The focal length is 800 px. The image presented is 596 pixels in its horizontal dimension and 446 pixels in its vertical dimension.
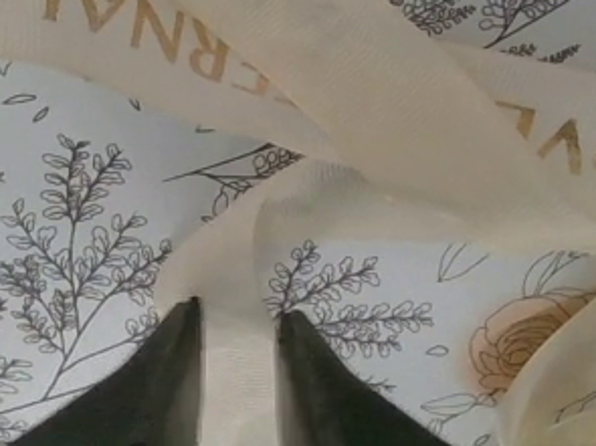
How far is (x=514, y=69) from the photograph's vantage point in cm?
13.2

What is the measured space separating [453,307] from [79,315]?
0.077 meters

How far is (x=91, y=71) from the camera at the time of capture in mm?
124

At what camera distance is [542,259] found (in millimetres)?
163

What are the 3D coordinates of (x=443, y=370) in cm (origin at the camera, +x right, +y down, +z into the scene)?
(3.1, 3.2, 17.6)

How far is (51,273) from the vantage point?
0.155 metres

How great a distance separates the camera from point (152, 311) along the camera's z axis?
161 mm

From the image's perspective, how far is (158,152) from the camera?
14.4 cm

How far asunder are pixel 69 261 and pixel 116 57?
0.048m

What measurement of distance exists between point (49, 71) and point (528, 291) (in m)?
0.104

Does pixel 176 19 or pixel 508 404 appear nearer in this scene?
pixel 176 19

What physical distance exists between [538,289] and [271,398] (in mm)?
60

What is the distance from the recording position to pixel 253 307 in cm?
15.6

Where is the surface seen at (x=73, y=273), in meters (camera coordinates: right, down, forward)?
(-0.045, 0.010, 0.155)

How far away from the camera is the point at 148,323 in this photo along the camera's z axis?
163mm

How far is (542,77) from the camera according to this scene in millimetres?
131

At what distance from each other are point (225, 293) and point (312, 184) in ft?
0.094

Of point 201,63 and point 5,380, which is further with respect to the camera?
point 5,380

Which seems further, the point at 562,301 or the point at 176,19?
the point at 562,301

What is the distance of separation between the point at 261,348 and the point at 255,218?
0.098 feet

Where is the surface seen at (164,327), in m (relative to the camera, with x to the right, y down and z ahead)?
(-0.022, 0.017, 0.128)
